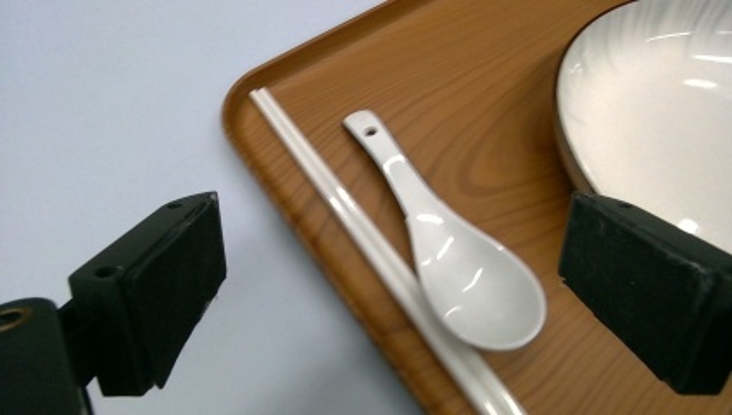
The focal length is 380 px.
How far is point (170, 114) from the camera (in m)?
0.21
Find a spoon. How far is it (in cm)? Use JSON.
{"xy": [449, 248], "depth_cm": 16.2}
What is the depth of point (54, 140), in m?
0.20
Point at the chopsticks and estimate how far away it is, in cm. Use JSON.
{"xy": [372, 241], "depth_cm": 17.2}
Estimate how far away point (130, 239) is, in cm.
7.2
